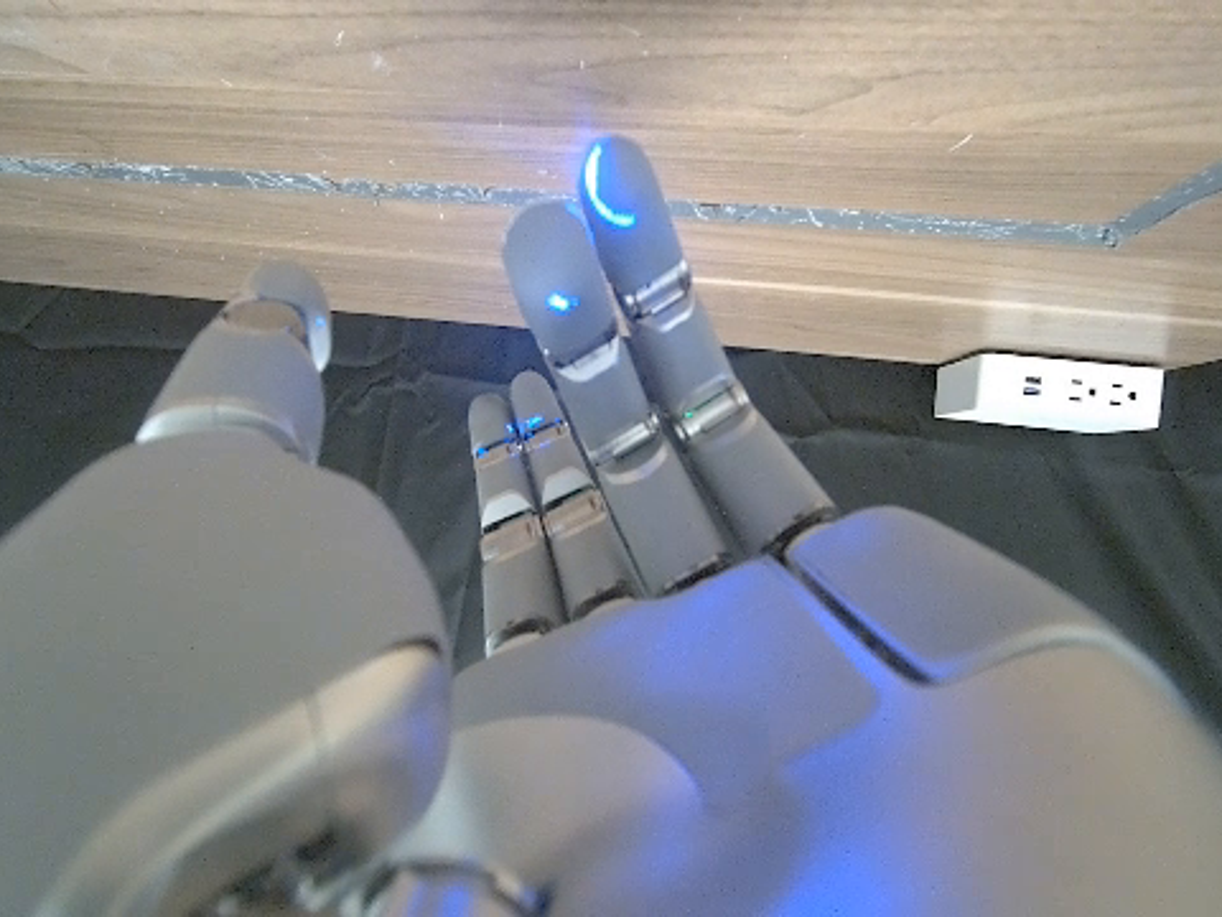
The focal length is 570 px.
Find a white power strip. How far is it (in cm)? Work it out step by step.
Location: (1009, 390)
Edge pixels: (1046, 426), (1052, 360)
Span in pixels = √((1052 - 1046)² + (426 - 360)²) = 66 px
Actual span ≈ 5.2 cm
Depth = focal length · actual span / span in pixels = 570 · 5.2 / 66 = 44.9 cm
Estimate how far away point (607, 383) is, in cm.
11.9
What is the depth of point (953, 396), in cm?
49.2
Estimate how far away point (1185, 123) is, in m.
0.186
